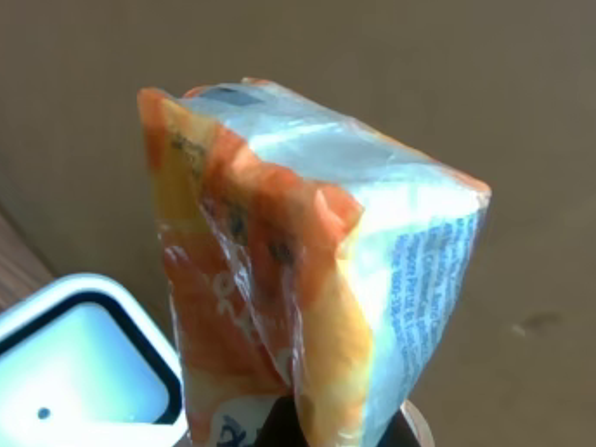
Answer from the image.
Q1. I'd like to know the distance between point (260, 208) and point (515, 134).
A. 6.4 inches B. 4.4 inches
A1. A. 6.4 inches

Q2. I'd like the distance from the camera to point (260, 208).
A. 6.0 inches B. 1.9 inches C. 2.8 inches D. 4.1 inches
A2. C. 2.8 inches

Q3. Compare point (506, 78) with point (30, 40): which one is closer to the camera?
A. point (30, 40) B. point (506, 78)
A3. B. point (506, 78)

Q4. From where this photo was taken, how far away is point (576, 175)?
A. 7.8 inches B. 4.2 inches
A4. A. 7.8 inches

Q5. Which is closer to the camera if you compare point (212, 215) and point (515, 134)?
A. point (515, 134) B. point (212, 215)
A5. B. point (212, 215)

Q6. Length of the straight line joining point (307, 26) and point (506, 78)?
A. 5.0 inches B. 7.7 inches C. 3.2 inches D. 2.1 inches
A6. C. 3.2 inches

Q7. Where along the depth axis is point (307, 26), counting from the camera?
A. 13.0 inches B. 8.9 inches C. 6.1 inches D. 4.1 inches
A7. B. 8.9 inches

